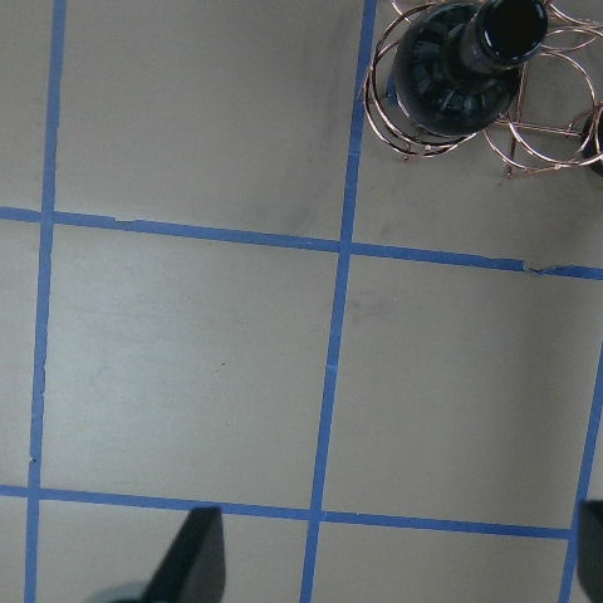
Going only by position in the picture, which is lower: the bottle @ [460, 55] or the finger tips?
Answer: the finger tips
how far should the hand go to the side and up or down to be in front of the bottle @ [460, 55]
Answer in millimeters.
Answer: 36 mm right and 160 mm up
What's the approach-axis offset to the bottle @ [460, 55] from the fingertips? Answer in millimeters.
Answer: 118 mm
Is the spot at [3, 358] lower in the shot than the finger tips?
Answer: no
